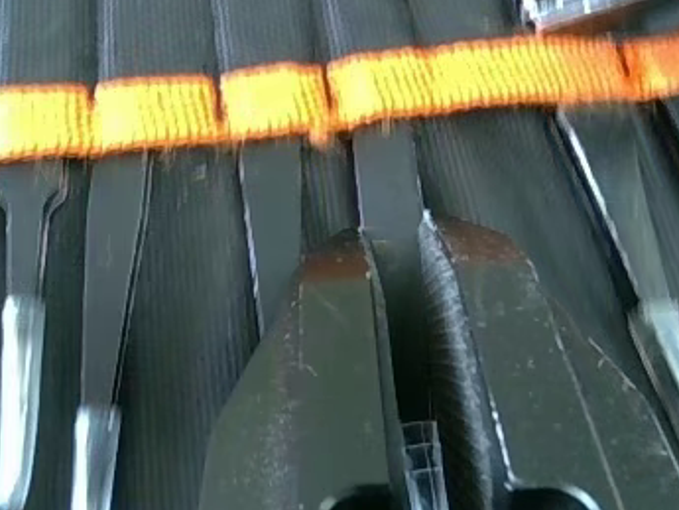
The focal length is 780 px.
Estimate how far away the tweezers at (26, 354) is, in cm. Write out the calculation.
Real size ≈ 4.1 cm
Endpoints: (26, 166), (26, 501)
Size in pixels = 501 - 166 = 335 px
Depth = focal length × real size / size in pixels = 780 × 4.1 / 335 = 9.5 cm
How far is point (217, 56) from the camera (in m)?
0.114
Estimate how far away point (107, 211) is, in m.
0.102
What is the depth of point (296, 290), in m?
0.082
